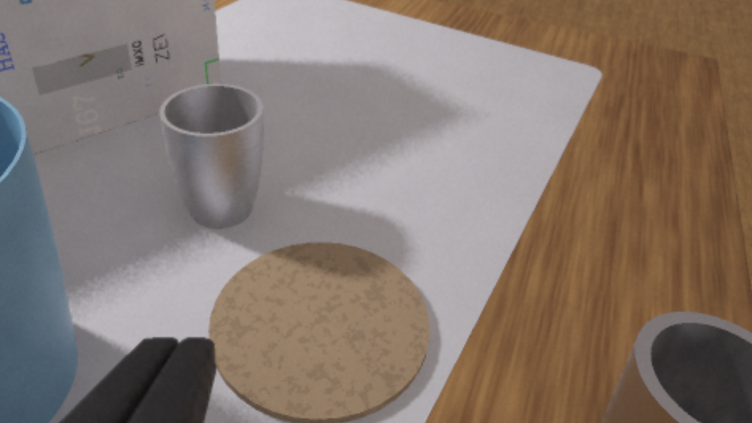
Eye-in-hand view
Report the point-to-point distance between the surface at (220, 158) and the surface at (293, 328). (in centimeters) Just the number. 8.2
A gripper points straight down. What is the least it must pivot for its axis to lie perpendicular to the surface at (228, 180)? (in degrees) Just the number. 85
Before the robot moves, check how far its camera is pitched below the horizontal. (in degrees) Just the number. 40
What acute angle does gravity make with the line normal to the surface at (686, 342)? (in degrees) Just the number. 88
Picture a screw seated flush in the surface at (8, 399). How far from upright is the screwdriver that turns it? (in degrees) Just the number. 86
